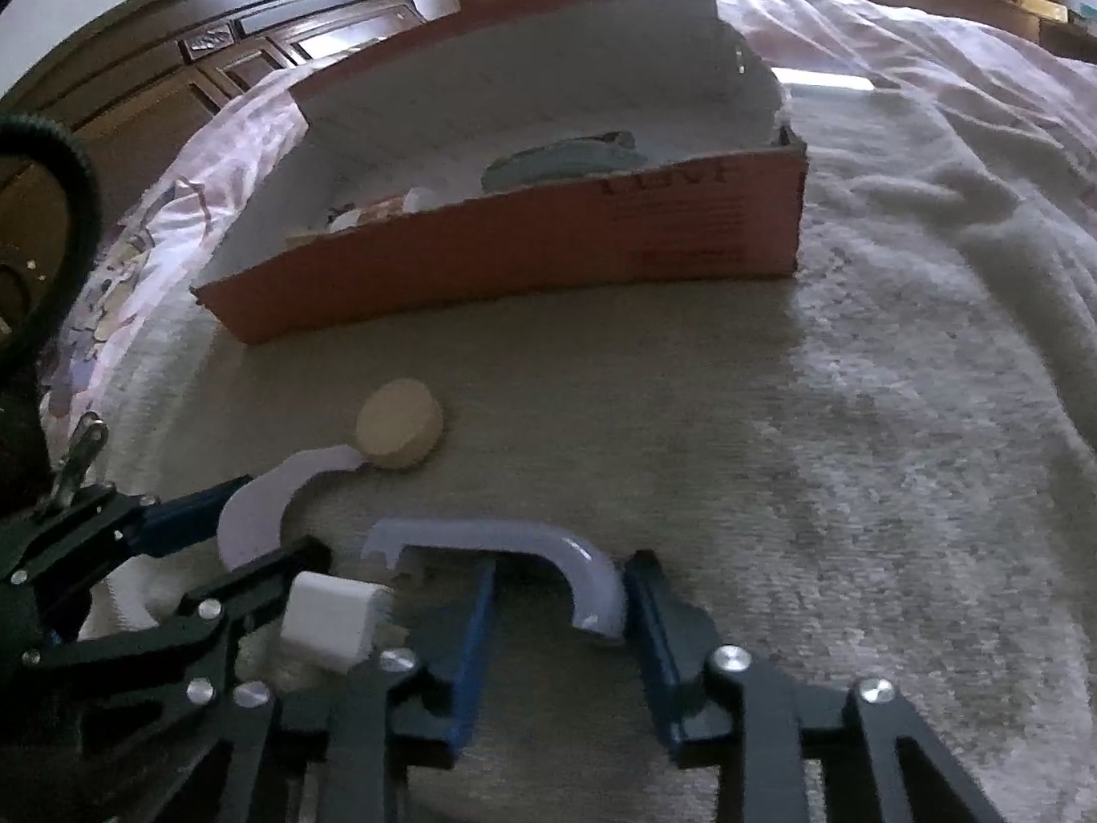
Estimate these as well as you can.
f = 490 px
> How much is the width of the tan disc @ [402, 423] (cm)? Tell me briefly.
The tan disc @ [402, 423] has a width of 2.9 centimetres.
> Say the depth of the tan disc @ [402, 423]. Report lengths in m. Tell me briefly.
Along the camera's viewing axis, the tan disc @ [402, 423] is 0.153 metres out.
